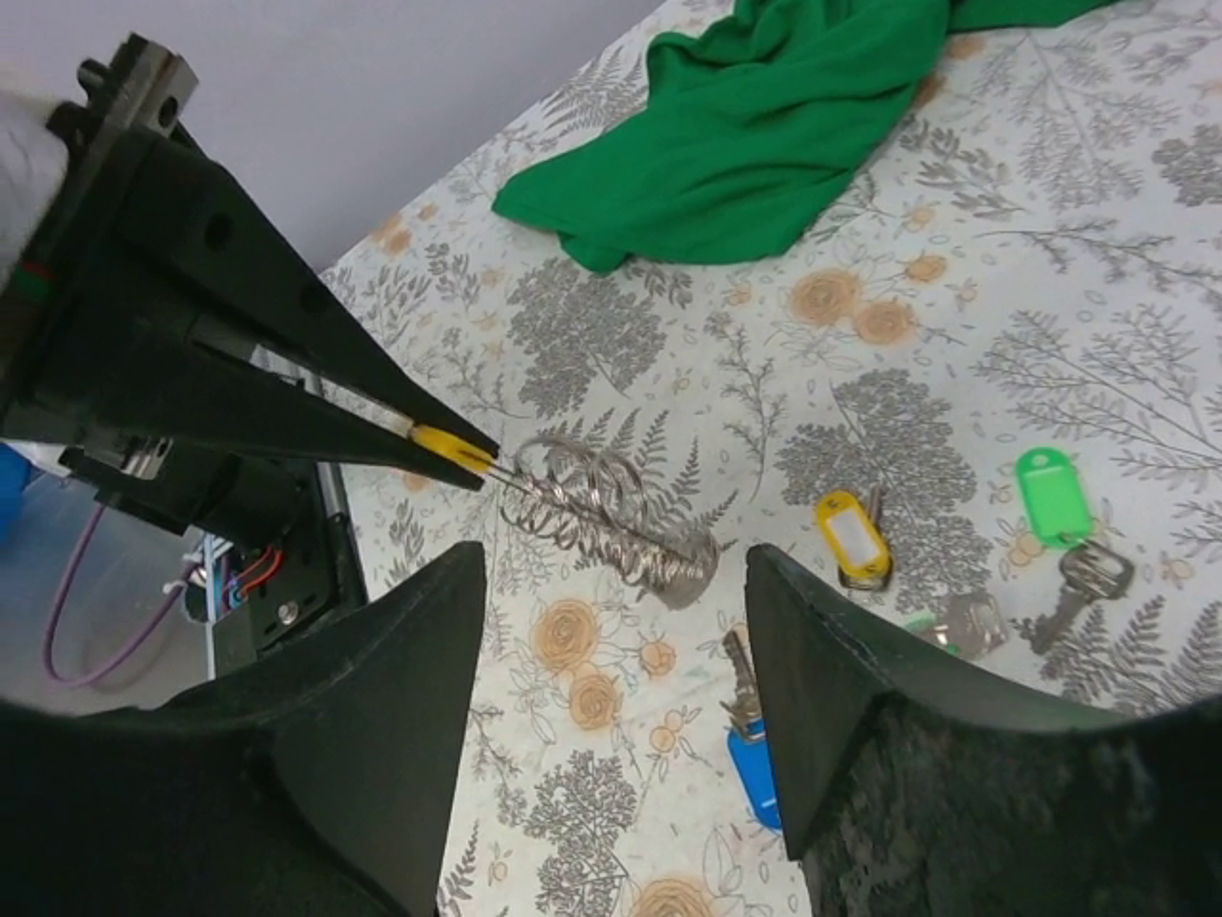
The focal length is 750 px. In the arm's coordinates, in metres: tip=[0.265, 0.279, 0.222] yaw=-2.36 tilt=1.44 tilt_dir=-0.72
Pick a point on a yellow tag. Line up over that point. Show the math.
Yellow tag: pixel (443, 444)
Going straight down, the gripper lands at: (843, 750)
Error right in the image ≈ -0.059 m
Error up in the image ≈ 0.051 m
Image right, in the arm's axes = (cos(yaw), sin(yaw)) = (cos(-2.36), sin(-2.36)) = (-0.710, -0.704)
Image up, in the arm's axes = (-sin(yaw), cos(yaw)) = (0.704, -0.710)
Move = error right * image right + error up * image up = -0.059 * (-0.710, -0.704) + 0.051 * (0.704, -0.710) = (0.078, 0.005) m
New position = tip + move = (0.265, 0.279) + (0.078, 0.005) = (0.343, 0.284) m
Distance to move = sqrt(0.078^2 + 0.005^2) = 0.078 m
Lined up before the move (within 0.02 m)? 0.078 >= 0.02, so no
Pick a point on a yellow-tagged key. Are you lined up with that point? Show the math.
Yellow-tagged key: pixel (860, 549)
Going straight down, the gripper lands at: (843, 750)
Error right in the image ≈ 0.022 m
Error up in the image ≈ 0.085 m
Image right, in the arm's axes = (cos(yaw), sin(yaw)) = (cos(-2.36), sin(-2.36)) = (-0.710, -0.704)
Image up, in the arm's axes = (-sin(yaw), cos(yaw)) = (0.704, -0.710)
Move = error right * image right + error up * image up = 0.022 * (-0.710, -0.704) + 0.085 * (0.704, -0.710) = (0.044, -0.076) m
New position = tip + move = (0.265, 0.279) + (0.044, -0.076) = (0.309, 0.203) m
Distance to move = sqrt(0.044^2 + (-0.076)^2) = 0.088 m
Lined up (within 0.02 m)? 0.088 >= 0.02, so no
